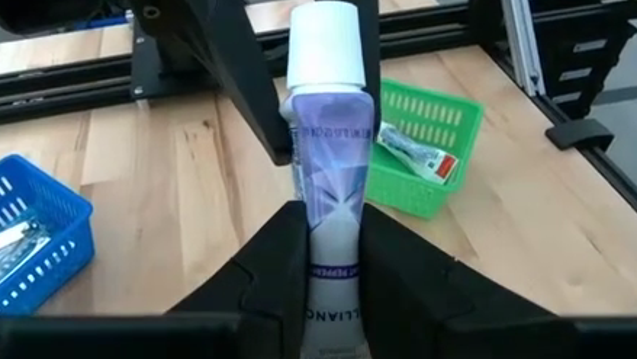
If the white cap near [327, 54] were picked up and set down at the green basket near [436, 118], it would have traveled across the image to the right.
In this picture, the small white-capped toothpaste tube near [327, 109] is positioned, with respect to the green basket near [436, 118], to the left.
Sliding the small white-capped toothpaste tube over to the white cap near [327, 54] would move it in the image in this vertical direction: up.
